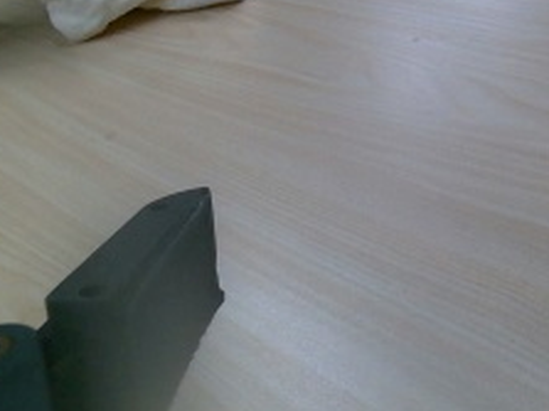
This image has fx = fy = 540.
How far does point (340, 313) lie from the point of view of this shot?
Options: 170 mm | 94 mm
170 mm
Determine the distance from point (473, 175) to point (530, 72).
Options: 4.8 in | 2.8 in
2.8 in
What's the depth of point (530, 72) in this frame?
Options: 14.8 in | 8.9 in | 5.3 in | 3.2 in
8.9 in
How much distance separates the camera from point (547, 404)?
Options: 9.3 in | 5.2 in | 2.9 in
5.2 in
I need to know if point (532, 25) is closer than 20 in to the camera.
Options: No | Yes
Yes
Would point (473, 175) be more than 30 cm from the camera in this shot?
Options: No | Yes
No
